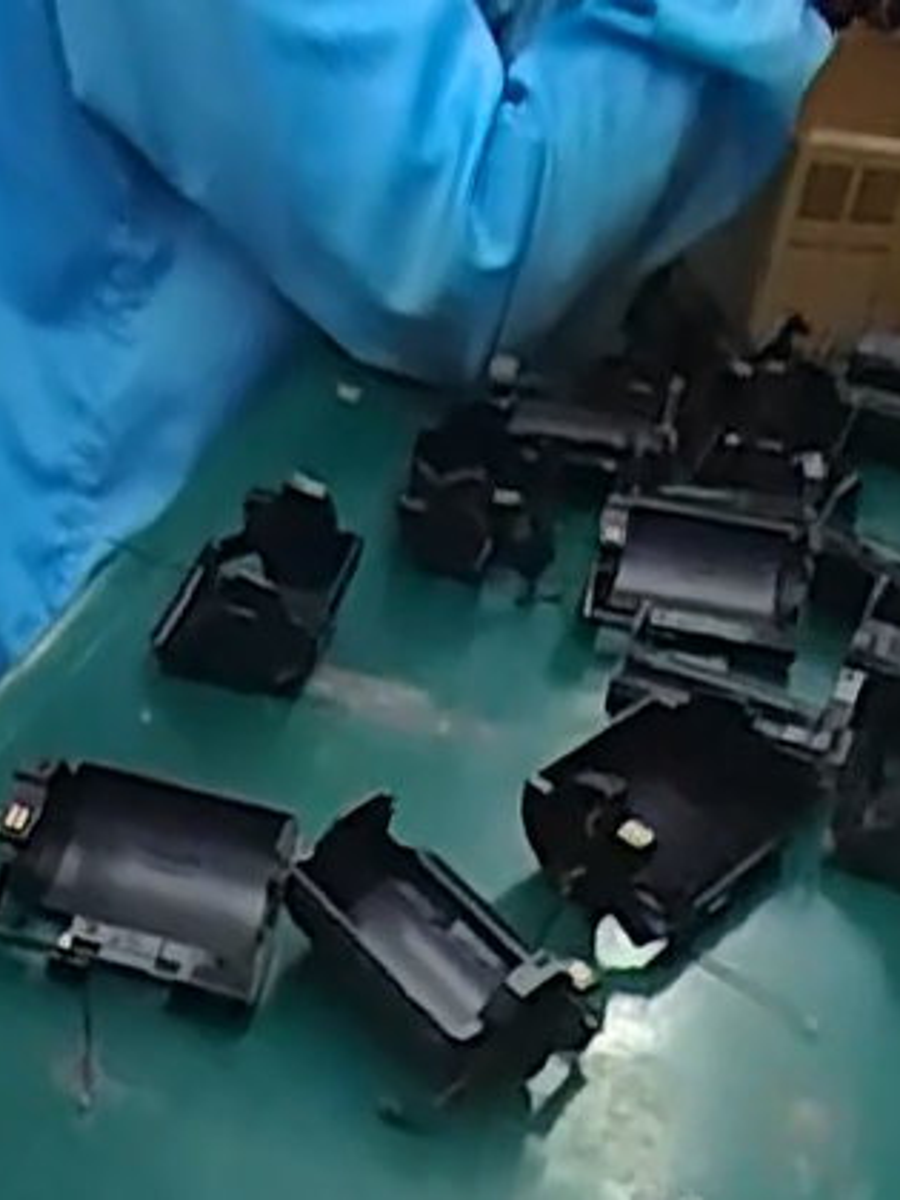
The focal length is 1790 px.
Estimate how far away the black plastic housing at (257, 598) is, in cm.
55.8
